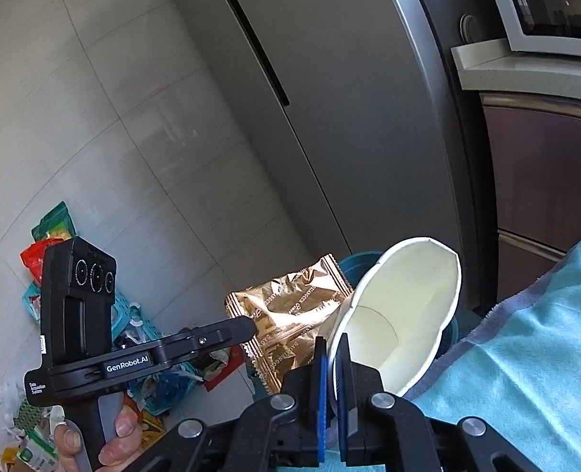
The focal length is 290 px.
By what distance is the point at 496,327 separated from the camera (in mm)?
146

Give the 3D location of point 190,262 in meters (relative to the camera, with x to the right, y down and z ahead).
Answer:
(-0.435, 0.103, 1.217)

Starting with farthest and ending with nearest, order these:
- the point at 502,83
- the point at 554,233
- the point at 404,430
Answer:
1. the point at 554,233
2. the point at 502,83
3. the point at 404,430

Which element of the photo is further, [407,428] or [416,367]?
[416,367]

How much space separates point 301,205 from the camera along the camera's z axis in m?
1.205

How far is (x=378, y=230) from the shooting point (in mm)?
853

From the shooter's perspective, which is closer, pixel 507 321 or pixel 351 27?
pixel 507 321

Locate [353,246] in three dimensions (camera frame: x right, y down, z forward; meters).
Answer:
(0.231, 0.038, 1.064)

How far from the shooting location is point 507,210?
1.682 ft

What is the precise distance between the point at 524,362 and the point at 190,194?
1.209m

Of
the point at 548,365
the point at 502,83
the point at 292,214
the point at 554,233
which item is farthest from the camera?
the point at 292,214

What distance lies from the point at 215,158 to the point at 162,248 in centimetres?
42.9

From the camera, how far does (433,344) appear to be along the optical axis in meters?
0.134

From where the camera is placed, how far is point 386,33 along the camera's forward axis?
407 mm

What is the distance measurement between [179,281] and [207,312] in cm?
21.1

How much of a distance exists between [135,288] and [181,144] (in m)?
0.624

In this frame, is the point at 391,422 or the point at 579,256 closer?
the point at 391,422

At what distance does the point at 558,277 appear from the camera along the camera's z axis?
14.2cm

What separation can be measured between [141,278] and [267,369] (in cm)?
113.0

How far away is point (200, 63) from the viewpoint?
40.74 inches

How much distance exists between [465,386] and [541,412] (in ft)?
0.166

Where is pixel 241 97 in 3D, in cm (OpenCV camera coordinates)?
(-19.7, -52.5, 101.2)

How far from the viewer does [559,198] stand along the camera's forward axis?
37.4 cm
